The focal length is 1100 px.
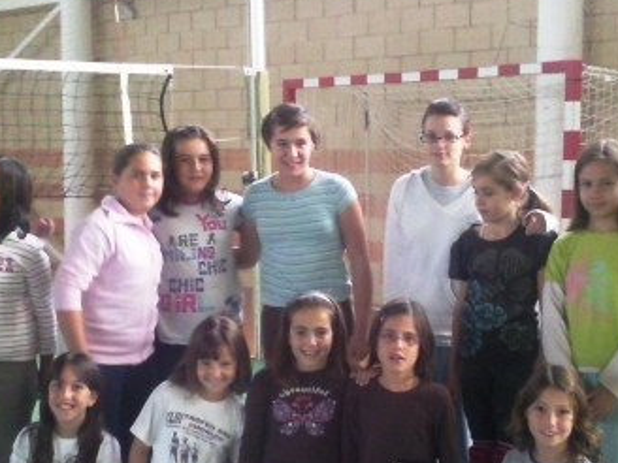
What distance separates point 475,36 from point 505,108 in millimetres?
640

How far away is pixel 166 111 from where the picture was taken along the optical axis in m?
11.1

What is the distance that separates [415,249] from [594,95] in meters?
4.48

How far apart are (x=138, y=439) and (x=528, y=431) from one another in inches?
45.0

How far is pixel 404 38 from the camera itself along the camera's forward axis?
344 inches

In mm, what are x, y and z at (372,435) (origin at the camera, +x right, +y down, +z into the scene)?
(175, 568, 3047)

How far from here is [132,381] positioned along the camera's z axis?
3538 millimetres

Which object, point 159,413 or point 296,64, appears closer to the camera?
point 159,413

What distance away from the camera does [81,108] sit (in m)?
11.6

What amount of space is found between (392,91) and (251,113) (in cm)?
243

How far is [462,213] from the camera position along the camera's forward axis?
3476 millimetres

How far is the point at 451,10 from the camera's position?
8.43 metres

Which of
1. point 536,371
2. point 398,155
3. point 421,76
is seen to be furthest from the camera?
point 398,155

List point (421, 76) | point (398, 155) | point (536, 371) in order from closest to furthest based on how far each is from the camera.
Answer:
point (536, 371), point (421, 76), point (398, 155)

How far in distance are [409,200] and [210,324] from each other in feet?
2.64

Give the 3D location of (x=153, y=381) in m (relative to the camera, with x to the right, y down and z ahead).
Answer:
(-0.51, 0.49, 3.59)

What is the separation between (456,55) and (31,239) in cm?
549

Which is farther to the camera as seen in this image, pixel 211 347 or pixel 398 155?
pixel 398 155

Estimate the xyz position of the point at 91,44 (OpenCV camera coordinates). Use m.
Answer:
(-2.25, -1.93, 11.47)

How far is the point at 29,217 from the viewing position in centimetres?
360

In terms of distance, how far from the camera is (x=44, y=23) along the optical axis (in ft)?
38.1

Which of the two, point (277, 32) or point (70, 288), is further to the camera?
point (277, 32)

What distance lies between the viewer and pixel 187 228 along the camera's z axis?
3.60 metres
